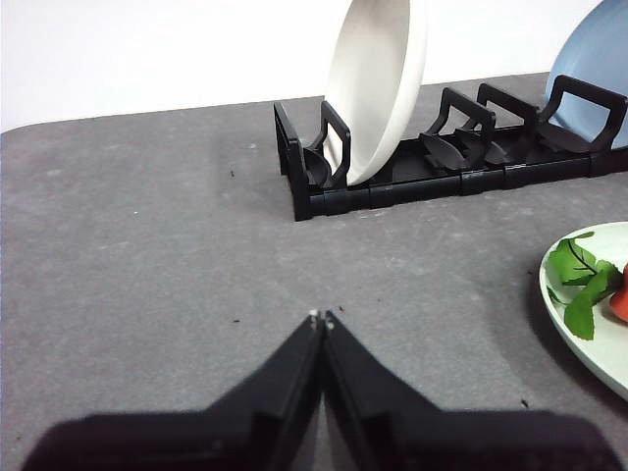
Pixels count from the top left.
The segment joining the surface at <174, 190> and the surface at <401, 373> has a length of 319 mm.
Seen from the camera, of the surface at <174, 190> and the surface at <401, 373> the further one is the surface at <174, 190>.
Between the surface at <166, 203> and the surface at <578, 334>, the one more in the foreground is the surface at <578, 334>.
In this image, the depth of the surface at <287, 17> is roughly 677 mm.
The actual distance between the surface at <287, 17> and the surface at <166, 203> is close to 389 mm.
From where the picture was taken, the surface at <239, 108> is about 702 mm away.
